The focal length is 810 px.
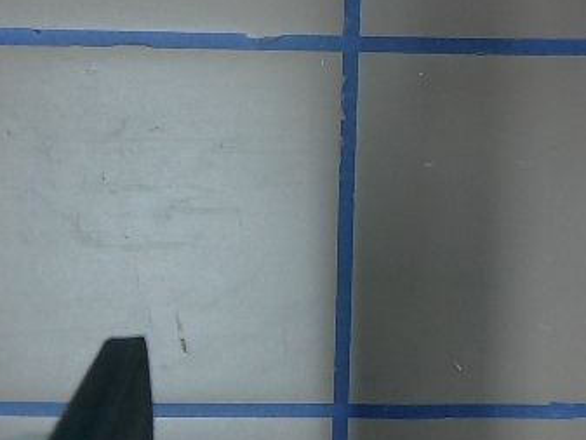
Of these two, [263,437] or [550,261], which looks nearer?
[550,261]

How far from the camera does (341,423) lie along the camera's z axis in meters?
0.544

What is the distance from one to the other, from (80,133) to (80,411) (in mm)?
402

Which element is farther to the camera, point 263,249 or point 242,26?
point 263,249

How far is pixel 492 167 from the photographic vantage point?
0.501 m

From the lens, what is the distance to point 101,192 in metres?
0.511

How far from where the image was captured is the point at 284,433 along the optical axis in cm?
54.7

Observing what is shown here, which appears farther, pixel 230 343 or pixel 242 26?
pixel 230 343

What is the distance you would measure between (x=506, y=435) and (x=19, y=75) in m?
0.386

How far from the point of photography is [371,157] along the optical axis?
501 mm

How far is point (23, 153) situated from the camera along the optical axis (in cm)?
50.6

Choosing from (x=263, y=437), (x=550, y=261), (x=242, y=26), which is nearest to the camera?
(x=242, y=26)

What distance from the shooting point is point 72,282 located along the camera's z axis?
0.525 meters

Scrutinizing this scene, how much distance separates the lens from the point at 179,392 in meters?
0.541

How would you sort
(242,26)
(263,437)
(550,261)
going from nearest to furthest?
(242,26) → (550,261) → (263,437)

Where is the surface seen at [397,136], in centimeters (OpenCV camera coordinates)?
(6.4, -5.2, 49.8)

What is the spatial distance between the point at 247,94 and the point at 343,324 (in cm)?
15.9

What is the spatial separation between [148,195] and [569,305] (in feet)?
0.907

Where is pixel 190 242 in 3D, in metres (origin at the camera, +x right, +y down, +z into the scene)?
(-0.064, 0.014, 0.517)

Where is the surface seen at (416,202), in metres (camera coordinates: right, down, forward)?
(0.077, -0.011, 0.508)

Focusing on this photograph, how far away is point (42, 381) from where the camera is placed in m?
0.542

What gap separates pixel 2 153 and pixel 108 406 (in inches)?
16.39
